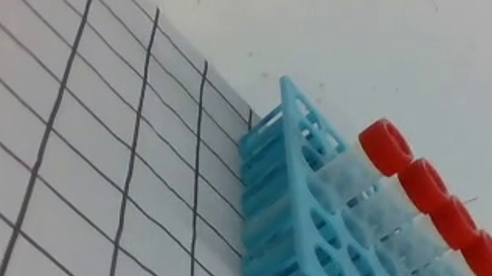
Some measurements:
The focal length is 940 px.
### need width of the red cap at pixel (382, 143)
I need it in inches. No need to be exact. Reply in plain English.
Close to 1 in.

